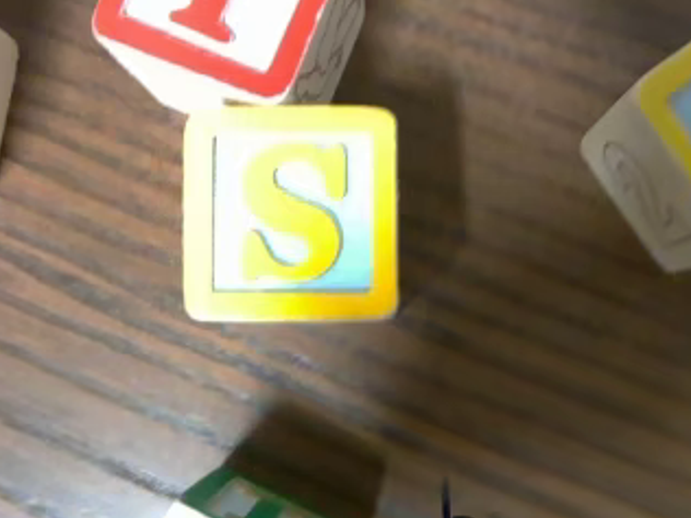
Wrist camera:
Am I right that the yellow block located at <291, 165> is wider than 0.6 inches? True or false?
true

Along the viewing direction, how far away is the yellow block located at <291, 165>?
3.9 inches

